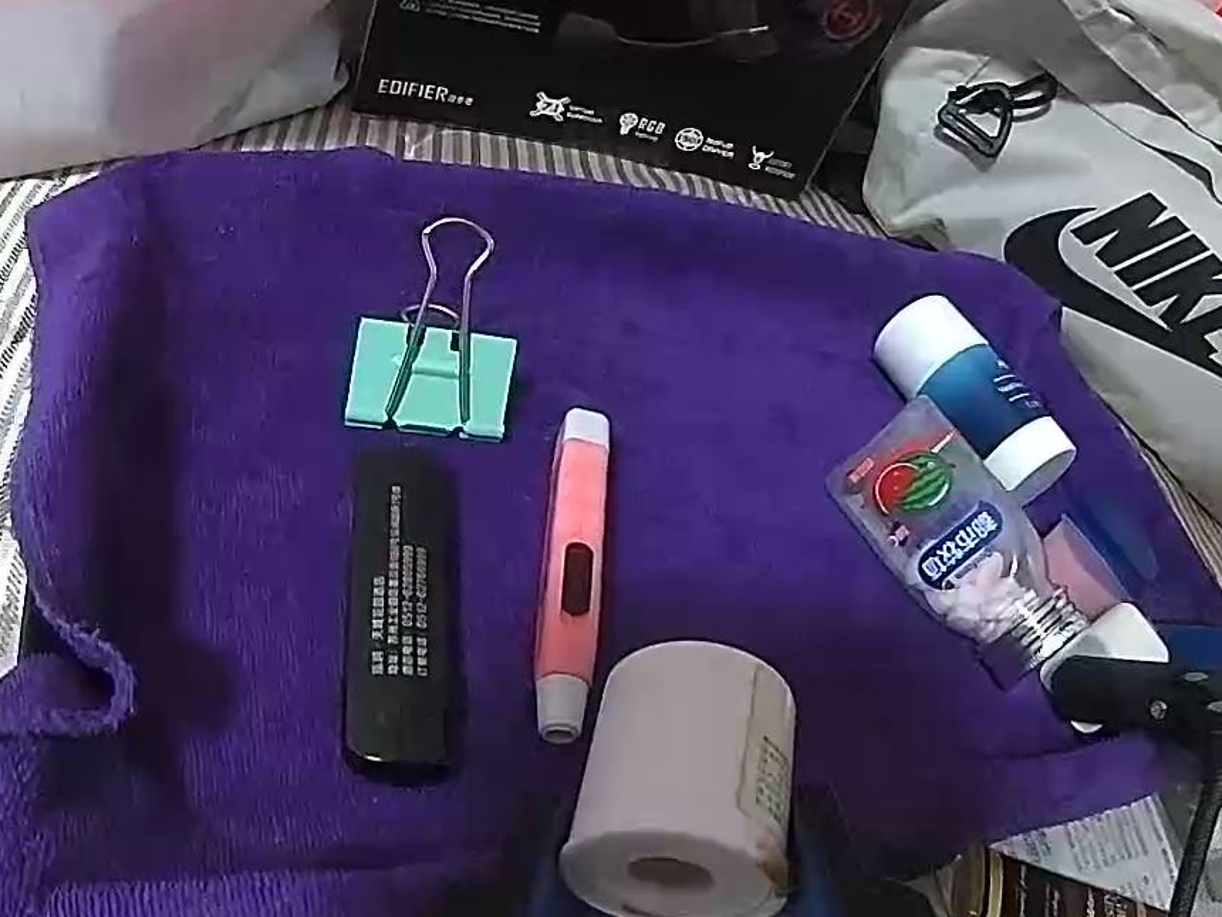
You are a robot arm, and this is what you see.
### For the black bar to come early in a sideways sweep across the picture, which side should the sweep start on, left or right?
Left.

### With image rows numbered from the top starting at zero, is the row number of the green binder clip smaller than that of the black bar?
Yes.

### Was the camera aimed too far left to have the black bar centred?
No.

